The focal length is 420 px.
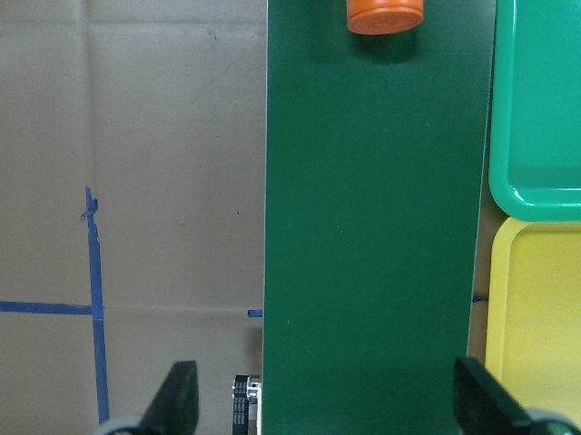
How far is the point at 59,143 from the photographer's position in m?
0.363

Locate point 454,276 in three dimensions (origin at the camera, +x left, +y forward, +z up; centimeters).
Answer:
(-11.2, 29.6, -4.4)

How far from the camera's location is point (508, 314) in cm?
36.8

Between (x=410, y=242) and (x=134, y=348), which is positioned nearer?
(x=410, y=242)

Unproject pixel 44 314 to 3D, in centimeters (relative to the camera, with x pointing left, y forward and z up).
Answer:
(23.3, 38.6, -9.3)

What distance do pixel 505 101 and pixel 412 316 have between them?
17.7 cm

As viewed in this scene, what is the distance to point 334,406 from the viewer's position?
0.312 metres

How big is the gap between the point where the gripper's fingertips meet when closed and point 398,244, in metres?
0.152

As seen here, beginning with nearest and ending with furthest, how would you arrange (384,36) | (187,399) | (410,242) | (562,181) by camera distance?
(187,399) → (384,36) → (410,242) → (562,181)

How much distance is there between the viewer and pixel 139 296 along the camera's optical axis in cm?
38.1

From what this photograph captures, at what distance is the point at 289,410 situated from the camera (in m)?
0.313

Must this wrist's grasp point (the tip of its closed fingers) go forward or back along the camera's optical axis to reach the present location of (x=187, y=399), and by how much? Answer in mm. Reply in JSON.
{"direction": "back", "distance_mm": 29}

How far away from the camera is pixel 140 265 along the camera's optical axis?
0.377 m

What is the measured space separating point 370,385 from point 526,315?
0.536ft

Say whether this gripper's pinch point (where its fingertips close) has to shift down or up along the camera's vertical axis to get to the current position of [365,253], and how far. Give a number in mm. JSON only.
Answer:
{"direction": "up", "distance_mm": 33}

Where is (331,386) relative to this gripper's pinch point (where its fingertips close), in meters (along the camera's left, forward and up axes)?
(-0.016, 0.151, -0.067)

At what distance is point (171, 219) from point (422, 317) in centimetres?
22.3

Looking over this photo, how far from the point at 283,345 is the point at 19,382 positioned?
27.9 centimetres

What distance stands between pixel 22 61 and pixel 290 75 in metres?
0.244

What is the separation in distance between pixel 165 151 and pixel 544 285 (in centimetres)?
34.8

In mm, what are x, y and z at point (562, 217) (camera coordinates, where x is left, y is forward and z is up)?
(-207, 325, -2)

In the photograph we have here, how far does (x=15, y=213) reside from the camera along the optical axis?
374mm

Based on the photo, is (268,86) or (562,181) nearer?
(268,86)

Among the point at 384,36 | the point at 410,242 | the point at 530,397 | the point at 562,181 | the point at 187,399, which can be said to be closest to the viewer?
the point at 187,399

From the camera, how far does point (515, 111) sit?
13.47 inches

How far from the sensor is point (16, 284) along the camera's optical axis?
383mm
